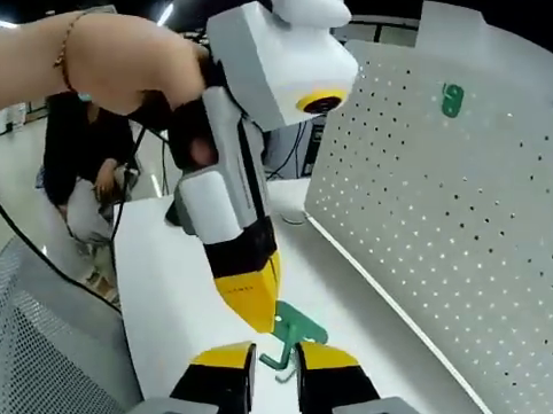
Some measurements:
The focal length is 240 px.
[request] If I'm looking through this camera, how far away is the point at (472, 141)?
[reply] 8.4 in
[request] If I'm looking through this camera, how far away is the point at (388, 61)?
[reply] 11.4 in
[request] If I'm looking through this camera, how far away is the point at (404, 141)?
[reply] 11.9 in
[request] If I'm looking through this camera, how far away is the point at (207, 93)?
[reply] 3.6 in
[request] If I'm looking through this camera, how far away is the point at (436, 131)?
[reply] 10.0 in
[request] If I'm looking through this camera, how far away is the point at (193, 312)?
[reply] 10.9 in
